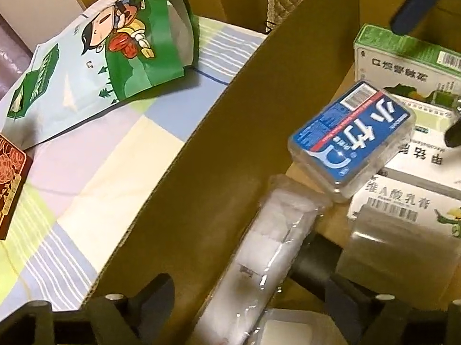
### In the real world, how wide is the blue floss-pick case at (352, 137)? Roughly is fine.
57 millimeters

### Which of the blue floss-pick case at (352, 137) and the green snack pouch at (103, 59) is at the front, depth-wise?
The blue floss-pick case

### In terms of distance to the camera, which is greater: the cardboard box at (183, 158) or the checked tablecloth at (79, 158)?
The checked tablecloth

